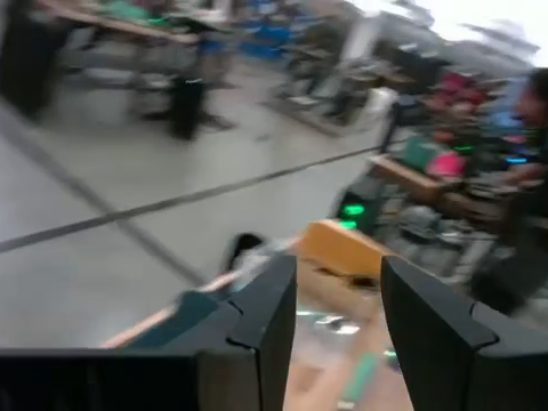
What's the z-distance of the point at (242, 202) from the camera?
about 2.85 m
What's the z-distance of the point at (236, 126) from the camera?
about 4.53 m
Which sits in front relative to the camera, the point at (360, 364) or the point at (5, 317)?
the point at (360, 364)
